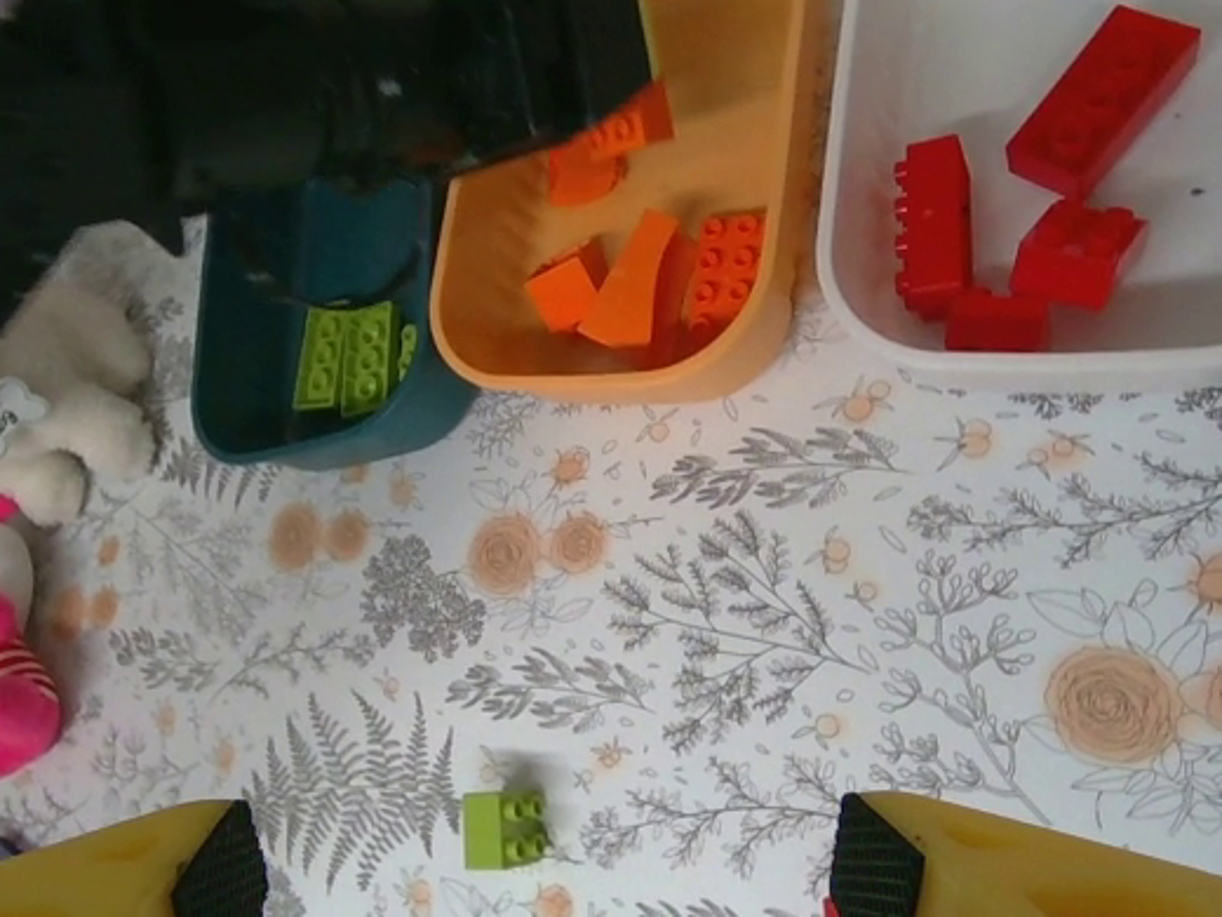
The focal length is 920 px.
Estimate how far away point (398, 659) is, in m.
0.474
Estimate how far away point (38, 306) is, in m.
0.593
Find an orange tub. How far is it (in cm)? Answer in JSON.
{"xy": [732, 5], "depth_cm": 45.2}
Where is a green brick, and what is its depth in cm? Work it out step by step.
Location: (501, 819)
Endpoints: (463, 832), (543, 828)
Apparent size = sqrt((543 - 463)^2 + (832 - 828)^2) = 80 px
True size ≈ 3.6 cm
Depth = focal length * true size / apparent size = 920 * 3.6 / 80 = 41.4 cm
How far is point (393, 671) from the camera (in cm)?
47.4
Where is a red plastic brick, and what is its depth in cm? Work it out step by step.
Location: (1138, 55)
Endpoints: (1067, 71), (1141, 129)
Apparent size = sqrt((1141 - 1067)^2 + (129 - 71)^2) = 94 px
True size ≈ 3.4 cm
Depth = focal length * true size / apparent size = 920 * 3.4 / 94 = 33.3 cm
